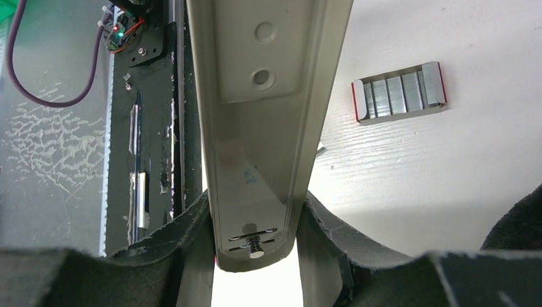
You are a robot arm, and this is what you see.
Q: Between the spot at x=177, y=89 and the spot at x=389, y=46, which is at greater depth?
A: The spot at x=177, y=89
Q: What's the range from the camera to the spot at x=121, y=87, in mm?
A: Around 437 mm
Q: From where this photo was taken, how far away is the spot at x=279, y=105, in mm?
A: Around 81 mm
Q: what depth is the spot at x=540, y=190 at
Give it in mm.
A: Around 198 mm
Q: Figure out the depth difference between the spot at x=37, y=13 and the closer spot at x=495, y=80
Give it in mm.
A: Around 348 mm
